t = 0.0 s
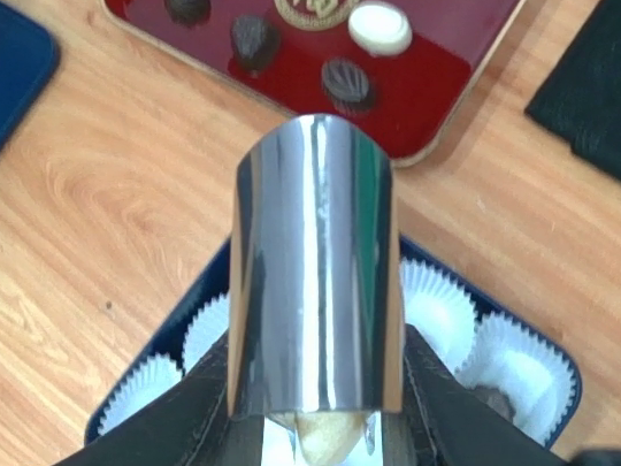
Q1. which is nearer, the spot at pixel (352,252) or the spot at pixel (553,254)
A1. That's the spot at pixel (352,252).

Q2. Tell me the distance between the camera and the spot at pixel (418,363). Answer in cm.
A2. The depth is 11.3 centimeters.

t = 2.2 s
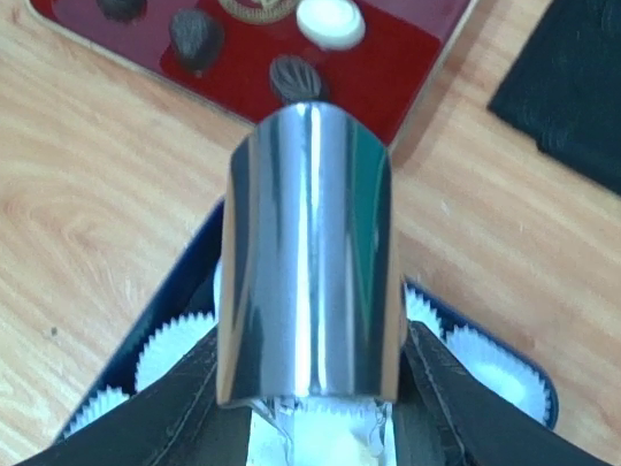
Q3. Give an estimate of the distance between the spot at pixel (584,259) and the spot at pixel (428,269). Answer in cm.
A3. Close to 8.1 centimeters.

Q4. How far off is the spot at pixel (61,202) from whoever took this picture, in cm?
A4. I'd say 42.4 centimeters.

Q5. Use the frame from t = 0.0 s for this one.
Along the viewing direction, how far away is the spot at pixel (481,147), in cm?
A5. About 42.6 centimeters from the camera.

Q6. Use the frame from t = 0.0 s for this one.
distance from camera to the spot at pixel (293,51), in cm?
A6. Somewhere near 45.7 centimeters.

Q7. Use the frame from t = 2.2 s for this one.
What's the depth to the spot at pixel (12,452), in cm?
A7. It's about 40.1 centimeters away.

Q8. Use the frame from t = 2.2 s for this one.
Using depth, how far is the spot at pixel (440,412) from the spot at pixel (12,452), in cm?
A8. Around 36.9 centimeters, point to point.

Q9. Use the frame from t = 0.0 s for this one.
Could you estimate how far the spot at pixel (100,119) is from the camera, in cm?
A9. Estimated at 47.2 centimeters.

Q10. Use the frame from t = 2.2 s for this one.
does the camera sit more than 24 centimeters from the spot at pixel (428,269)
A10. Yes.

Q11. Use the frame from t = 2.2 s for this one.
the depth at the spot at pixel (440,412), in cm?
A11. It's roughly 9.3 centimeters from the lens.

